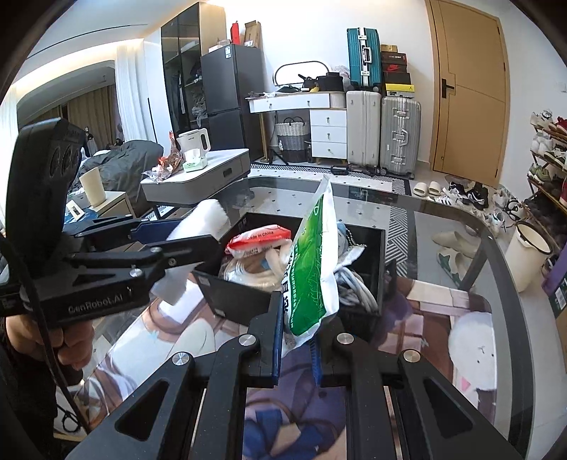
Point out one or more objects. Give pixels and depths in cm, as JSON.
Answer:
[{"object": "box", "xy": [248, 300], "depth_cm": 18.7}]

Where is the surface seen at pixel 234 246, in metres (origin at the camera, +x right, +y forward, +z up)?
(-0.055, 0.198, -0.001)

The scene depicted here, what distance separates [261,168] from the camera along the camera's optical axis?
210.8 cm

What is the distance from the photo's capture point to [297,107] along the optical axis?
1.73m

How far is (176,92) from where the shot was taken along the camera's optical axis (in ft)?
6.65

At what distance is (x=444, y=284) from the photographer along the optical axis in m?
0.26

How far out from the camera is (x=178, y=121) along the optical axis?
2299mm

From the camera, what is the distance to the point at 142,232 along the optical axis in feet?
0.48

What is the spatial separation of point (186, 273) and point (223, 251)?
96 millimetres

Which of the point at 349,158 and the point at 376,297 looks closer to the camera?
the point at 376,297

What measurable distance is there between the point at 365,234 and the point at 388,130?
1.75 metres

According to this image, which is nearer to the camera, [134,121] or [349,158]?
[349,158]

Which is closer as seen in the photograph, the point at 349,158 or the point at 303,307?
the point at 303,307

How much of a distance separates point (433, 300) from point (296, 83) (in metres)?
2.38

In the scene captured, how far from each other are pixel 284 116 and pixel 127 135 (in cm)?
258.9

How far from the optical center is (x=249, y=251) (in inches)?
8.21

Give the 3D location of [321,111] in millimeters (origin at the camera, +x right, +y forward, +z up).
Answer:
(245, 1690, 1203)

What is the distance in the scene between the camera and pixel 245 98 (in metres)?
1.87
